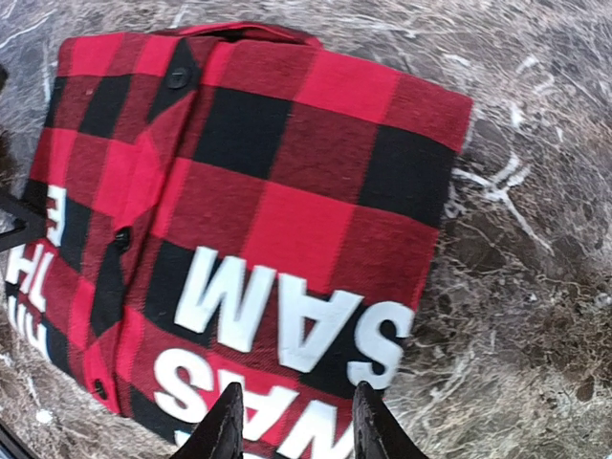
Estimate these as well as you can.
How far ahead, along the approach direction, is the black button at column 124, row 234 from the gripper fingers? around 7.1 centimeters
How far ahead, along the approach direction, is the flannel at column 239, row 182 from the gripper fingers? around 7.5 centimeters
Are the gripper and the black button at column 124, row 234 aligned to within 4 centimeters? no
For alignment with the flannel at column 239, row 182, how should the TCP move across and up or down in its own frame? left by 2.6 centimeters, up by 4.5 centimeters
